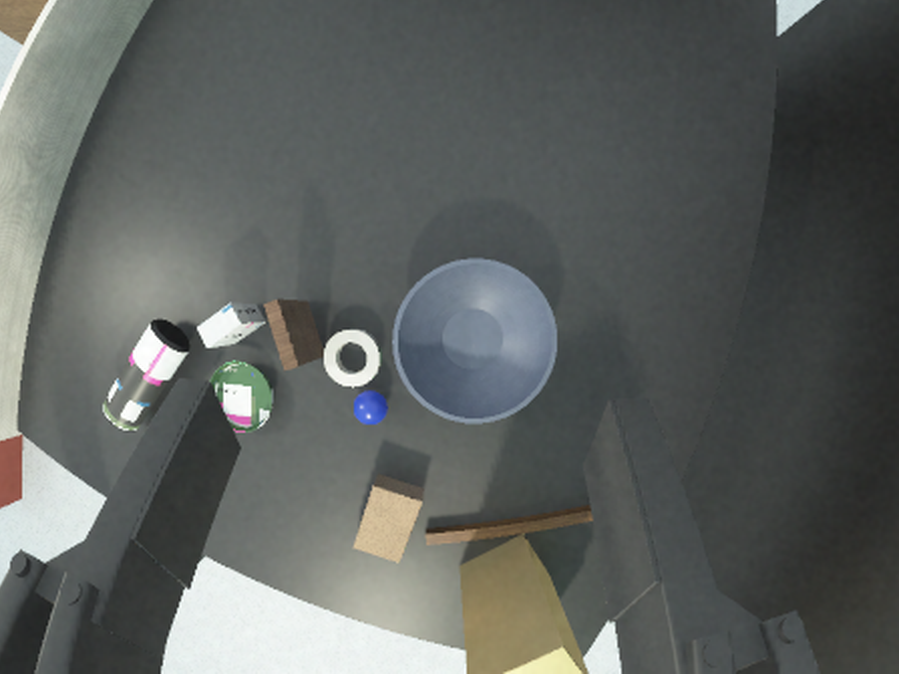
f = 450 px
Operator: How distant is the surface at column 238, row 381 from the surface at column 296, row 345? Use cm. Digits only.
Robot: 13
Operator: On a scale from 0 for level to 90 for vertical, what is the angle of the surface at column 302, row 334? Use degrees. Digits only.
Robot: 90
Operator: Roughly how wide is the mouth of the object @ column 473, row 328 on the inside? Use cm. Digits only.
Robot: 14
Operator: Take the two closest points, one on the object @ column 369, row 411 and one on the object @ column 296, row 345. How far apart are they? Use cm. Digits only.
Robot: 5
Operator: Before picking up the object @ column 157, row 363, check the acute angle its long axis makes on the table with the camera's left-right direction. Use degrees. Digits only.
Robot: 49
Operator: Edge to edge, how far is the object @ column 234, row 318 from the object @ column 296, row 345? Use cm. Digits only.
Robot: 4
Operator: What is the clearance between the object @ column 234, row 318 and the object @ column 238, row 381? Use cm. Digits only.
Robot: 2
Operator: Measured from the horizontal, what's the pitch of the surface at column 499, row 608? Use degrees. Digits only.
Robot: 90
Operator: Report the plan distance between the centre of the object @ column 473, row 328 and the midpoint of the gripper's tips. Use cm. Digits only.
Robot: 4
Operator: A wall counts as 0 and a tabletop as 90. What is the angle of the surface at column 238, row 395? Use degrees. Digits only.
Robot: 90
